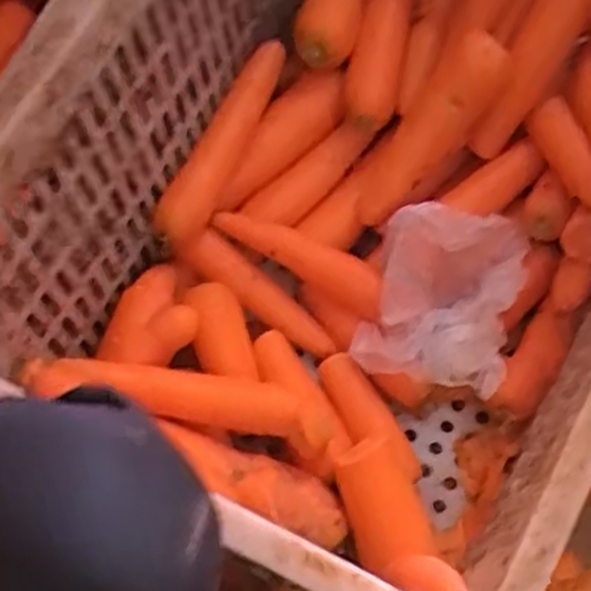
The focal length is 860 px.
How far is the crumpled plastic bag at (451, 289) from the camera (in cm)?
63.3
